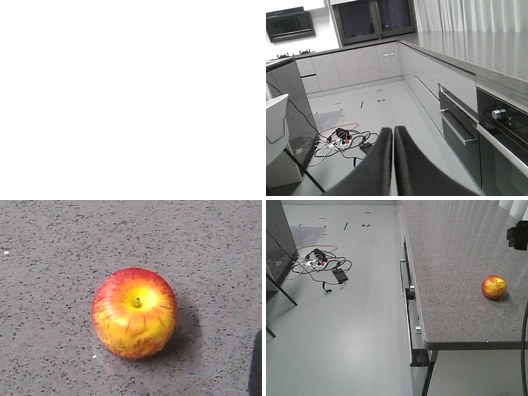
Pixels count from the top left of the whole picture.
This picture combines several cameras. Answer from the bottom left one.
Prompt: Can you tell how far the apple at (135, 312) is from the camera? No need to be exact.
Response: Measured from the camera, the apple at (135, 312) is 0.34m away.

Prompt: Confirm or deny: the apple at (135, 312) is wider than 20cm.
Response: no

